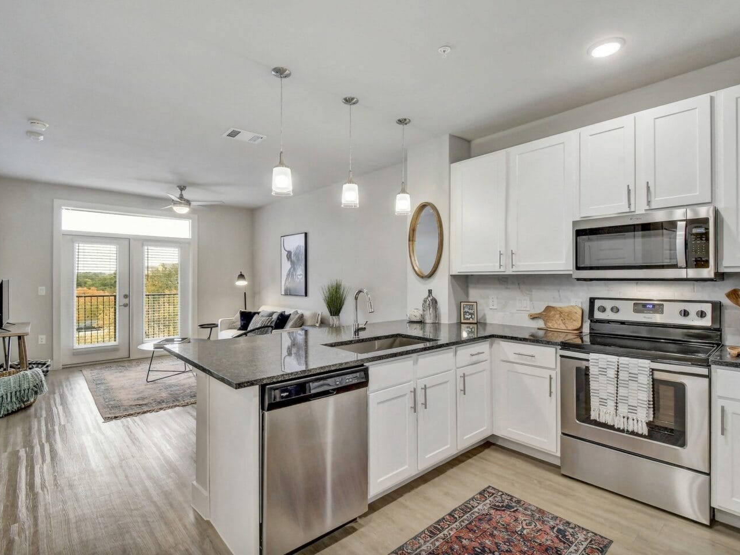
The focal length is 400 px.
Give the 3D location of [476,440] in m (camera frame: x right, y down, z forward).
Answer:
(0.74, 1.14, 2.78)

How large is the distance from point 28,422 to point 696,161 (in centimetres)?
538

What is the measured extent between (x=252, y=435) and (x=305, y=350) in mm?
671

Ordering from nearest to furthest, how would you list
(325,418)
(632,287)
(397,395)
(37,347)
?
(325,418), (397,395), (632,287), (37,347)

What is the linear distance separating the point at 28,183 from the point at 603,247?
6.73 meters

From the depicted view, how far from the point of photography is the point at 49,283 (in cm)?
541

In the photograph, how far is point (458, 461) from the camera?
2.80 metres

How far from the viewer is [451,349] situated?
2577mm

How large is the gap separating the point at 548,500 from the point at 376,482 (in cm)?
102

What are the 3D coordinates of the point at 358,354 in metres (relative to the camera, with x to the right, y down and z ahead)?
(-0.06, 0.41, 2.13)

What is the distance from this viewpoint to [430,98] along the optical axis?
2.82 m

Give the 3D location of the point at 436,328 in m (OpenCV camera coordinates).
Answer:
(0.53, 0.41, 3.16)

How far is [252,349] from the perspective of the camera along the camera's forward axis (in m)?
2.22

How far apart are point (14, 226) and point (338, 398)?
225 inches

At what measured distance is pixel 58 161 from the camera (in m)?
4.33

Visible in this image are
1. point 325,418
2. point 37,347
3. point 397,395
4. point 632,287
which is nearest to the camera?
point 325,418

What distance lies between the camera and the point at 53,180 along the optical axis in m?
5.19

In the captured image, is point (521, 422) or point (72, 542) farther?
point (521, 422)

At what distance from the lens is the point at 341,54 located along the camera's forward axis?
7.46 ft

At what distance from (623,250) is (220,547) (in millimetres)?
2796

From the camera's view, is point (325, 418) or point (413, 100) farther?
point (413, 100)

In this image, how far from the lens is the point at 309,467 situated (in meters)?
1.80

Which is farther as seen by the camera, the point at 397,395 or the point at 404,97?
the point at 404,97
